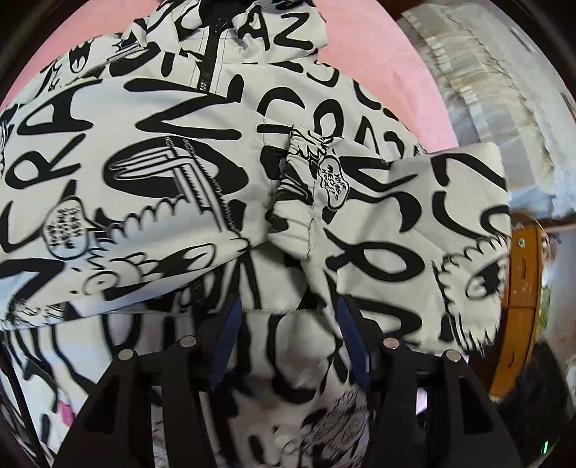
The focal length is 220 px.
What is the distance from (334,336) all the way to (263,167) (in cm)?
16.0

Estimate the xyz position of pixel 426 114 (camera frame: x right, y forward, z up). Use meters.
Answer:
(0.267, 0.321, 0.253)

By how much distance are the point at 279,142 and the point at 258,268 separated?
11.4 centimetres

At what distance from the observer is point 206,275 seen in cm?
15.9

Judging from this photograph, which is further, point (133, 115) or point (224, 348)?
point (133, 115)

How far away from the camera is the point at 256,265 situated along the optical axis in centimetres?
17.4

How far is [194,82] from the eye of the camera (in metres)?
0.14

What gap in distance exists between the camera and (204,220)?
0.16 meters

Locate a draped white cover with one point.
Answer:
(504,90)

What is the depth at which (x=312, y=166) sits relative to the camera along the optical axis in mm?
193

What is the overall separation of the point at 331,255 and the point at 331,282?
0.080ft

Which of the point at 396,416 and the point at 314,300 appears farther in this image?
the point at 314,300

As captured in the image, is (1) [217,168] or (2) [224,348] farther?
(1) [217,168]

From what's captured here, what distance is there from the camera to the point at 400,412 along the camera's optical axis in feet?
0.15

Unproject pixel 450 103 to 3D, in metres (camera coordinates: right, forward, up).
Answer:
(0.833, 0.750, 0.723)

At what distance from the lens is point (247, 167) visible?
175 mm

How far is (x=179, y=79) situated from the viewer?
5.40 inches

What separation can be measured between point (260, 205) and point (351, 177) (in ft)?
0.33
